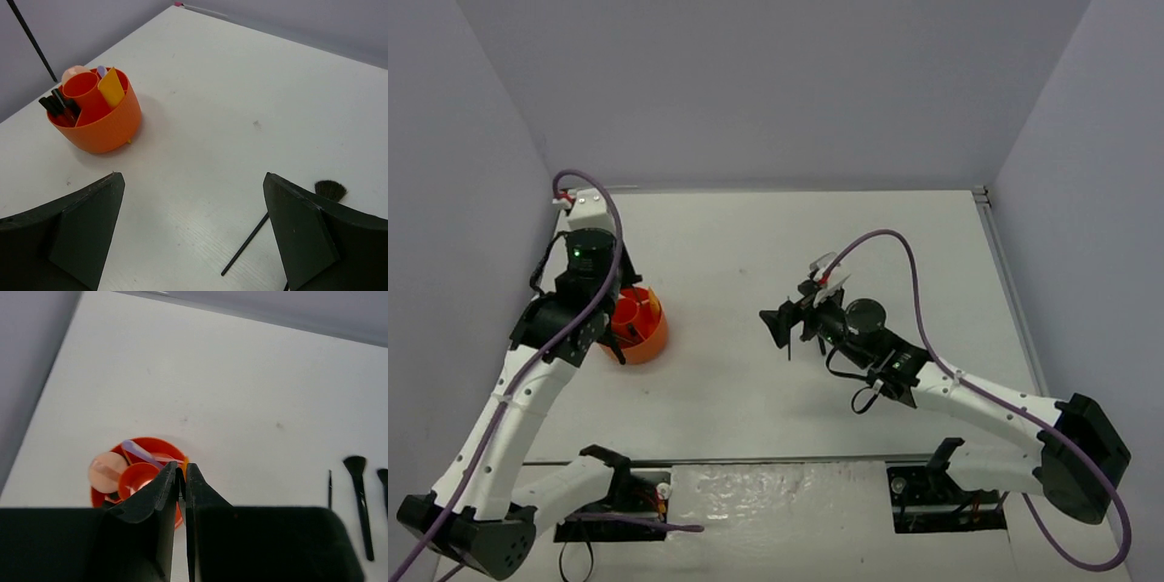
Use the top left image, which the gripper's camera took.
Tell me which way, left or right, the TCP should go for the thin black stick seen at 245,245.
Confirmed: right.
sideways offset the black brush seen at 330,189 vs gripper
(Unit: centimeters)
Something like 19.5 cm right.
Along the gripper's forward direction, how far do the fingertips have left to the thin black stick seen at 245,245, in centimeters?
2.6 cm.
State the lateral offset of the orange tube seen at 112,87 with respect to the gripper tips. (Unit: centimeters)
Probably 12.4 cm left.
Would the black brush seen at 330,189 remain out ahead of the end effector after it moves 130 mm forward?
no
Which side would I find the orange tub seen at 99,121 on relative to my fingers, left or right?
The orange tub seen at 99,121? left.
